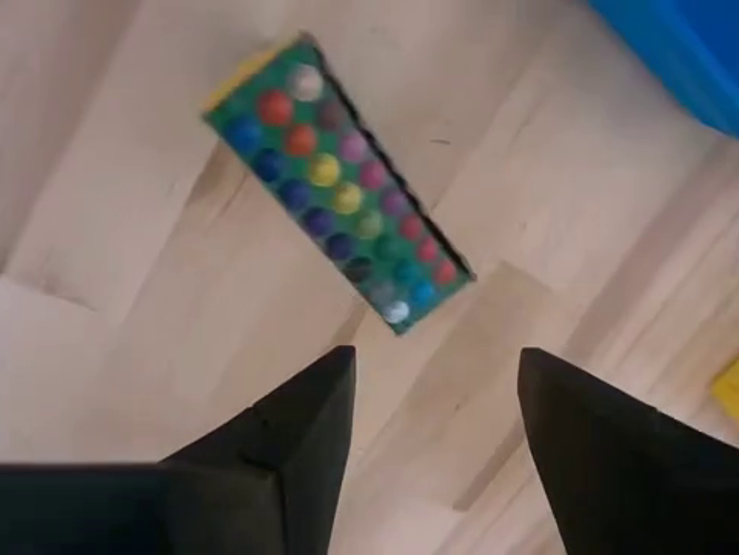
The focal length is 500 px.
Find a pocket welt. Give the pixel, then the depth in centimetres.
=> No pocket welt in view, so I can't say.
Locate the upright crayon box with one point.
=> (334, 181)
